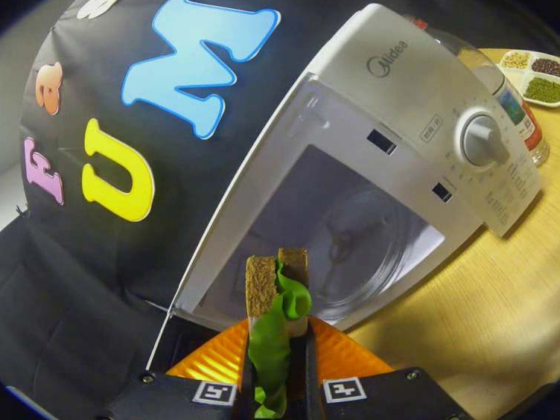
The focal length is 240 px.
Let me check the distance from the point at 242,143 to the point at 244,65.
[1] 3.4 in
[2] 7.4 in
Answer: 2
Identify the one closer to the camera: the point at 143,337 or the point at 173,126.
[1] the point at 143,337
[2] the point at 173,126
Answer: 2
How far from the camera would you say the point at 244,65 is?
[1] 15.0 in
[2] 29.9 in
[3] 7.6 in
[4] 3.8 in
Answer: 1
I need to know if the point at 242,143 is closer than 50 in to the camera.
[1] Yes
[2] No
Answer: 1
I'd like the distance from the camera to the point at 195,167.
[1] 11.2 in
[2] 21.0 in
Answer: 2
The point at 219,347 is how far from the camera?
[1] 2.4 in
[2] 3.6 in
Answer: 2
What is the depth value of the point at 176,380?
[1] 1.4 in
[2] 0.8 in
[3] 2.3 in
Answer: 3
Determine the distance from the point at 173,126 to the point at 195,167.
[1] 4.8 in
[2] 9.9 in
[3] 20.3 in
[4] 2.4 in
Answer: 1
